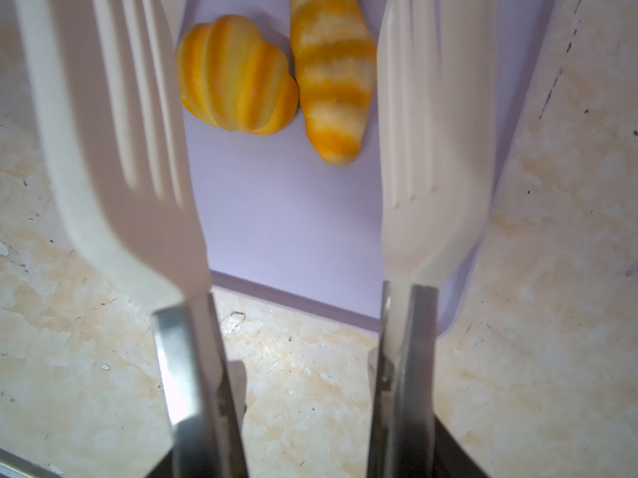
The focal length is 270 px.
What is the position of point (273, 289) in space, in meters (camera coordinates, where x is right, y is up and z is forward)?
(-0.038, -0.039, 0.226)

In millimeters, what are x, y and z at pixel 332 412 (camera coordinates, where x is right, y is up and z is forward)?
(12, -145, 244)

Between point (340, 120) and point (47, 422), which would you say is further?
point (47, 422)

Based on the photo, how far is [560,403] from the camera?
254 millimetres

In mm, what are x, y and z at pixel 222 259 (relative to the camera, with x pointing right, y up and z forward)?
(-81, -16, 221)

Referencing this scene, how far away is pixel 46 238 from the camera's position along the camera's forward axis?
215 millimetres

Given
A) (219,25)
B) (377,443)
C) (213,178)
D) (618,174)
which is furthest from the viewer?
(618,174)

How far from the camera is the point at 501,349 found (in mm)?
246

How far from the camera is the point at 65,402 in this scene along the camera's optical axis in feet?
0.756

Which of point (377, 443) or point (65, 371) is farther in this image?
point (65, 371)

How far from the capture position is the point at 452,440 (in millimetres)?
67

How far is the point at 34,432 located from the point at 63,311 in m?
0.108

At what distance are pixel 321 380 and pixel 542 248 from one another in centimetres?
22.0

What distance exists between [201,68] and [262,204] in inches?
3.76

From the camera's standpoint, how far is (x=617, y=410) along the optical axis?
258mm

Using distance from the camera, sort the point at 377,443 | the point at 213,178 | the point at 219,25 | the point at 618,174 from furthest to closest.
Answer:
the point at 618,174 → the point at 213,178 → the point at 219,25 → the point at 377,443

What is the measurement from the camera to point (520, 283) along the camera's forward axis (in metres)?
0.240

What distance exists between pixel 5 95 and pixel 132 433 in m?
0.284

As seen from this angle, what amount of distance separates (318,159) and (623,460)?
0.385 meters

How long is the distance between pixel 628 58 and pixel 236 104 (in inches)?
12.54

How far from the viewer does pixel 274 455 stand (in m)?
0.245

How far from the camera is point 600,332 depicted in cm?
24.9

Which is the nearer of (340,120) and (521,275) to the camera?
(340,120)
